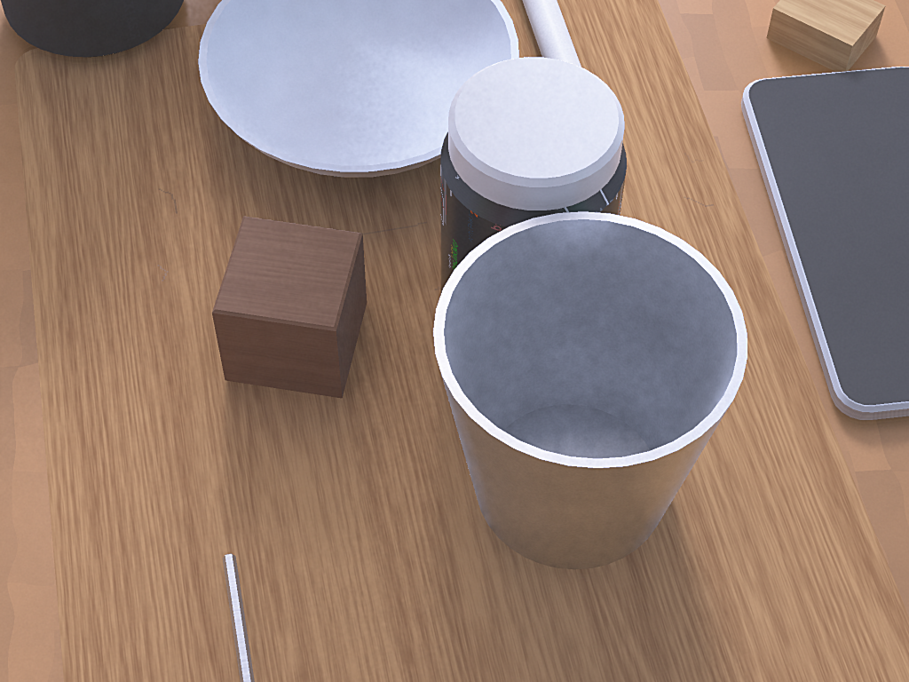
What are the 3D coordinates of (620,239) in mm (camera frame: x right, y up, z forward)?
(52, 32, 507)

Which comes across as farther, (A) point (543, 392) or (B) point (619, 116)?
(A) point (543, 392)

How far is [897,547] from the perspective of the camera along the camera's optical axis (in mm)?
537

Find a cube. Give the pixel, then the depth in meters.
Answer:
(291,306), 0.540 meters

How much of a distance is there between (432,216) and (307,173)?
53mm

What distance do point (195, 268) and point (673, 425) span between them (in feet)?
0.62

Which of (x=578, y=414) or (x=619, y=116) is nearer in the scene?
(x=619, y=116)

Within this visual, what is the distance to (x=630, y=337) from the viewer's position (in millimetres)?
533

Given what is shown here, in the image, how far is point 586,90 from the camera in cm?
51.9

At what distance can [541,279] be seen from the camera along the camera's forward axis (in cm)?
51.9

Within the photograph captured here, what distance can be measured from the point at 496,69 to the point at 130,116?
0.19 meters

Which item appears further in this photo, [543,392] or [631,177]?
[631,177]

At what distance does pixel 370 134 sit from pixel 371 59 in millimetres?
41

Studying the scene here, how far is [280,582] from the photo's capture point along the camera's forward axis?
20.79 inches

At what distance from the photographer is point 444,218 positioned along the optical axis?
54.0 cm

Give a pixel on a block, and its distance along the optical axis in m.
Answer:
(826,29), 0.652 m

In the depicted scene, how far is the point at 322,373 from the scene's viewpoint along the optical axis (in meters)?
0.56

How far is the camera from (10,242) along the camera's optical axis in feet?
2.00

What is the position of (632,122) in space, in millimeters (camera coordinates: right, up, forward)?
(70, 86, 645)
